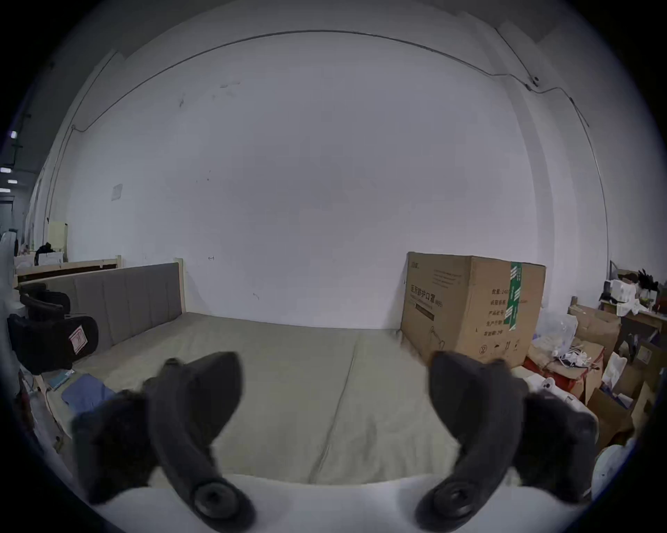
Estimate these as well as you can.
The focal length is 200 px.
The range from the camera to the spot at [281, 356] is 77.9 centimetres.
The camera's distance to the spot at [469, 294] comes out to 57.0 centimetres.
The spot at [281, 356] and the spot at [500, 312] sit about 91.8 centimetres from each other.
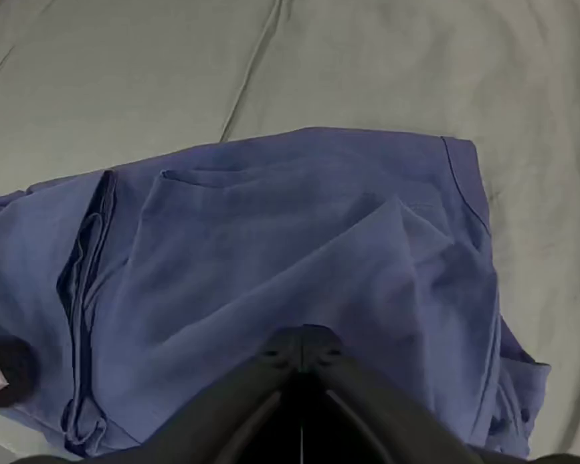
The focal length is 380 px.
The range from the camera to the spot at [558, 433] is 13.1 centimetres.
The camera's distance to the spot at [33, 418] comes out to 19.6 centimetres.
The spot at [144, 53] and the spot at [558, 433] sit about 42.1 centimetres from each other.
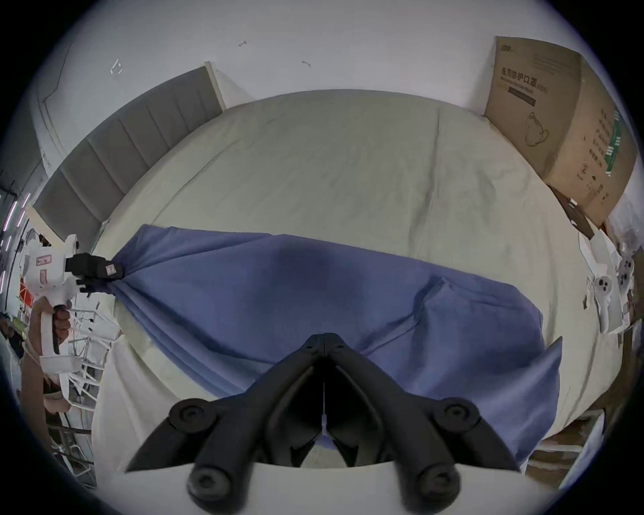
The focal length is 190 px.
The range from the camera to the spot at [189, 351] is 15.6 centimetres.
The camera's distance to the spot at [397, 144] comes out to 32.3 centimetres.
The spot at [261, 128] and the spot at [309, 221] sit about 42.9 centimetres from each other.
